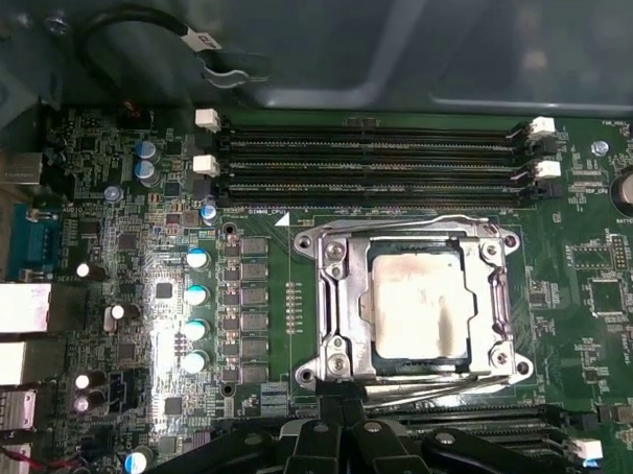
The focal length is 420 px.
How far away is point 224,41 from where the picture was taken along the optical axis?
0.15 meters

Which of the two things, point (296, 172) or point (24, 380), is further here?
point (296, 172)

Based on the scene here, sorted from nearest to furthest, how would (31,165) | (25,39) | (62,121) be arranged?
(25,39)
(31,165)
(62,121)

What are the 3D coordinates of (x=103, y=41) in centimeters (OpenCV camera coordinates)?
(-7.5, -6.9, 14.4)

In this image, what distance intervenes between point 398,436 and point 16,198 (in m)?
0.17

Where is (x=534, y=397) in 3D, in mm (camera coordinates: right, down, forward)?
(96, 70, 180)

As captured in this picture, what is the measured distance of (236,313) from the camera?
0.571 feet

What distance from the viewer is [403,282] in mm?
176

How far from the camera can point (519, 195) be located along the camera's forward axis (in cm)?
19.1

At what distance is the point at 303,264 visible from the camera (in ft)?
0.59

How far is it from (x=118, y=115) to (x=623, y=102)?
238 mm

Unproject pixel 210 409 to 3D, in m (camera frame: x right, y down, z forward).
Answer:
(-0.043, 0.070, 0.166)

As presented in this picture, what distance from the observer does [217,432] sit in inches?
6.42

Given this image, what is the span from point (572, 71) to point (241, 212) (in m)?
0.15

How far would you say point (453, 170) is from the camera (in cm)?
19.5

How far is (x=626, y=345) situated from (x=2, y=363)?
25.4 centimetres

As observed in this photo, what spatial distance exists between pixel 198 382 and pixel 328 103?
13.7 centimetres

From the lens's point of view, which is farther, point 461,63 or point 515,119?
point 515,119

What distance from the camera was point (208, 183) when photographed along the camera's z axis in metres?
0.16

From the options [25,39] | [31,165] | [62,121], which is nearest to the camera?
[25,39]

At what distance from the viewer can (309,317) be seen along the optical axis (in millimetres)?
177

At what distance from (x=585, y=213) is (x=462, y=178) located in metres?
0.06

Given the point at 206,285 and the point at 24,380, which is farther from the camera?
the point at 206,285
